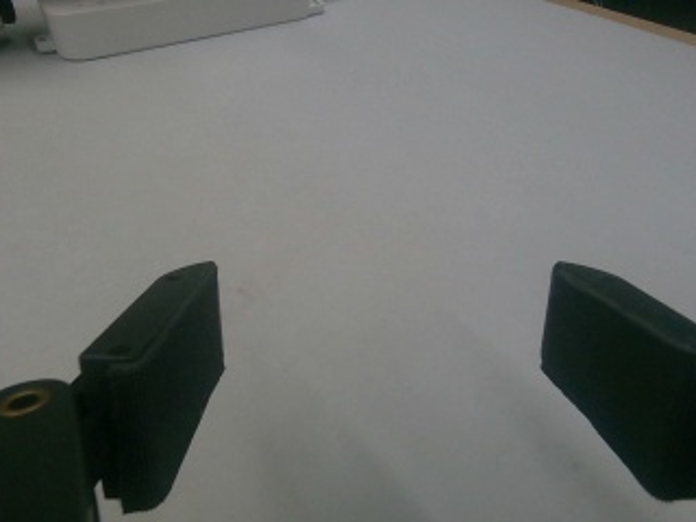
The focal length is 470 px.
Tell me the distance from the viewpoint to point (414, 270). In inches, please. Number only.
7.7

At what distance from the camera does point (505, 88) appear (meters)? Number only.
0.323

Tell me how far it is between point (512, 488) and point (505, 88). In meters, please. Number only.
0.268

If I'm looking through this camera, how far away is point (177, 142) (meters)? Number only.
0.258

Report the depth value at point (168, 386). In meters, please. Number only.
0.068

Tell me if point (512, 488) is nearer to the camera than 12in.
Yes.

